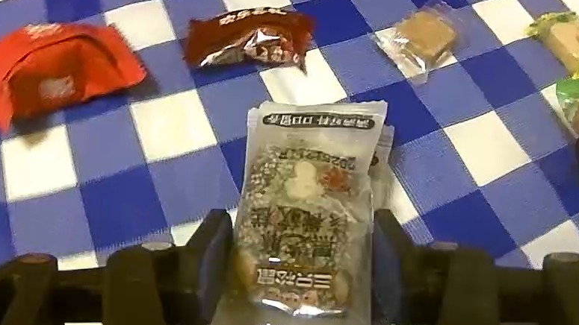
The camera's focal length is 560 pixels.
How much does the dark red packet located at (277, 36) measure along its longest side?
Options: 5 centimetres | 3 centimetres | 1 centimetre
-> 5 centimetres
